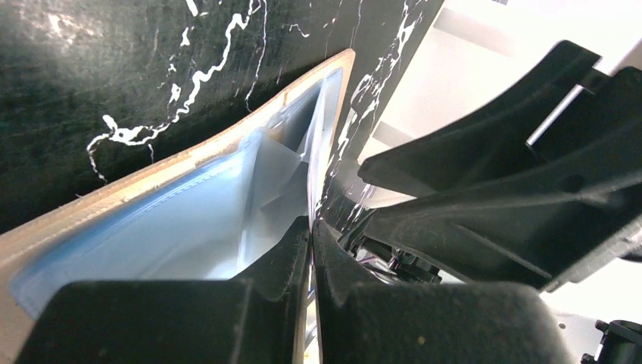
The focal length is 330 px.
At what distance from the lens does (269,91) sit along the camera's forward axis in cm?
11.8

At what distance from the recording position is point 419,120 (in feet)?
0.846

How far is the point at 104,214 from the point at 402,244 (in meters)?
0.121

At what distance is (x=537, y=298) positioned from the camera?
0.033m

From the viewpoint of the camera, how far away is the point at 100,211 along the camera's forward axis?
0.259ft

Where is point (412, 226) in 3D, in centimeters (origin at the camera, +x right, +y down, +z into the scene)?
(4.4, 1.8, 14.7)

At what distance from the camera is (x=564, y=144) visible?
14.9 centimetres

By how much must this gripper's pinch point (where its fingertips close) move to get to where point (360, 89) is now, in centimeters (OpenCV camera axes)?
(3.0, -7.4, 4.5)

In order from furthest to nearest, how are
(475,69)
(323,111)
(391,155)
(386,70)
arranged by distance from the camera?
(475,69)
(386,70)
(391,155)
(323,111)

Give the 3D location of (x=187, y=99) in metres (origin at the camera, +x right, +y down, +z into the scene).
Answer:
(-0.035, -0.023, 0.088)

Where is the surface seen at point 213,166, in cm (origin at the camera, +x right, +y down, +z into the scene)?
(-3.3, -0.6, 10.7)

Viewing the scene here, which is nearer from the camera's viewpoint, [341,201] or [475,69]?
[475,69]

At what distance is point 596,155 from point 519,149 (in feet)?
0.144

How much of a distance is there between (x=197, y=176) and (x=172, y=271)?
3.5 cm

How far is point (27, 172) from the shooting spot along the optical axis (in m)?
0.064

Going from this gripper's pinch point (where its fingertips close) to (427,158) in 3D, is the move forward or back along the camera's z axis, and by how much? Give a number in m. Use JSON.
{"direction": "forward", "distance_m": 0.026}

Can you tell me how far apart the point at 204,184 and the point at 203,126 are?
1.9 cm

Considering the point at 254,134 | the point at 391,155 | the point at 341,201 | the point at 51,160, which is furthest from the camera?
the point at 341,201

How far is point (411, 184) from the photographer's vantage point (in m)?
0.182

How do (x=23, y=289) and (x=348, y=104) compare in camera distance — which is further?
(x=348, y=104)

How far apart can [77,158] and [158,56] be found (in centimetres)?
2.9

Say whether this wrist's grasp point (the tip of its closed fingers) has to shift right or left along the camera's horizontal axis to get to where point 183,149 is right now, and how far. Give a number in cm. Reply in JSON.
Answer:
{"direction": "left", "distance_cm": 3.7}

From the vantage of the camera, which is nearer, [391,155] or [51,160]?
[51,160]

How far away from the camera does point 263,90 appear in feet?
0.378

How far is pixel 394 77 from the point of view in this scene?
0.783ft

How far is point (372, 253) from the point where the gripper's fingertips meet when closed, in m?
0.432

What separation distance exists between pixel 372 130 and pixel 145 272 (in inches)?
8.10
